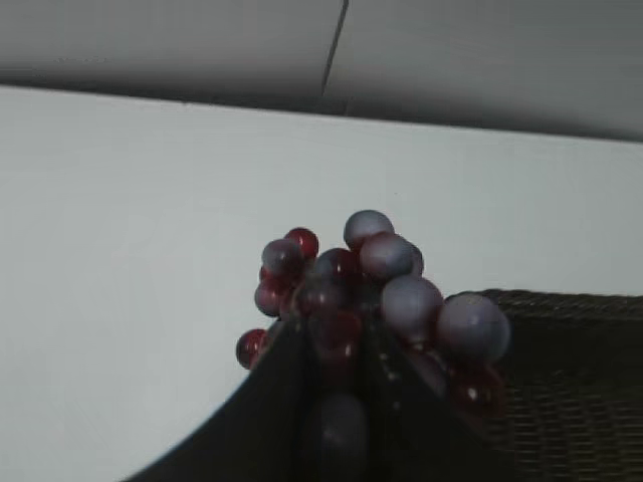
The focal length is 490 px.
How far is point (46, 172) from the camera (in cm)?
40.7
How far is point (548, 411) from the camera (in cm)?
38.9
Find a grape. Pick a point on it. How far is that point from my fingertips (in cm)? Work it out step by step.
Where the fingertips would meet: at (332, 370), depth: about 12.0 cm
Grape: at (474, 330), depth: about 11.4 cm
Ahead = object depth - fingertip depth = 11.4 - 12.0 = -0.6 cm
Right of the fingertips: about 3.3 cm
Down from the fingertips: about -1.1 cm
Straight-line distance = sqrt(ahead^2 + right^2 + down^2) = sqrt((-0.6)^2 + 3.3^2 + (-1.1)^2) = 3.5 cm
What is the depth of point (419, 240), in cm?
44.9
